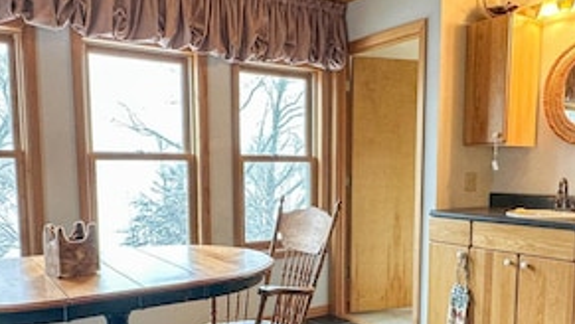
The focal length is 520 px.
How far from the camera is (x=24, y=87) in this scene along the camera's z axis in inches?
115

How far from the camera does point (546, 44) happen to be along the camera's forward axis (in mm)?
3215

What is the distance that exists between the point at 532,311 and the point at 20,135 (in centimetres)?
287

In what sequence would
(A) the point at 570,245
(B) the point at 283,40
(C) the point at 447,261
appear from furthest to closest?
(B) the point at 283,40 → (C) the point at 447,261 → (A) the point at 570,245

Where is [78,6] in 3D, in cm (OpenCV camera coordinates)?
(-110, -80, 294)

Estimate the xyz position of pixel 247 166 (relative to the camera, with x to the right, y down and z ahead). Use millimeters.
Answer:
(-272, 50, 3729)

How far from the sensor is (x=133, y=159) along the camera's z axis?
3.28 m

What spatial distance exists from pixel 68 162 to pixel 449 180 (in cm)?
228

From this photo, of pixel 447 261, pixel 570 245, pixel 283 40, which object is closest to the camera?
pixel 570 245

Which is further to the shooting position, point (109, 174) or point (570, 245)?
point (109, 174)

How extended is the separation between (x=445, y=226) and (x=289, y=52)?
1.57m

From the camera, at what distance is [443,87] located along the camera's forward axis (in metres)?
3.23

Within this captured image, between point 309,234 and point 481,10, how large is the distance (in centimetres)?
185

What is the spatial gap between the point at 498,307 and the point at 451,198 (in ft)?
2.57

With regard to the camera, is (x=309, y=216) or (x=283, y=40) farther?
(x=283, y=40)

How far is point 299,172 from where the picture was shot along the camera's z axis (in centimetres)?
400

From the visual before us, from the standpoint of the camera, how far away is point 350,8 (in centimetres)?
395

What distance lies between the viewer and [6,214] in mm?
2895

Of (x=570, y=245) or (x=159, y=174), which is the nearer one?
(x=570, y=245)

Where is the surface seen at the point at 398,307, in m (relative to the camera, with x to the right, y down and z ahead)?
(0.93, 1.22, 4.22)

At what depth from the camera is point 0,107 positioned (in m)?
2.90

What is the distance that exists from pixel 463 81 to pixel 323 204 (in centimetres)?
135

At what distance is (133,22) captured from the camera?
10.2 ft
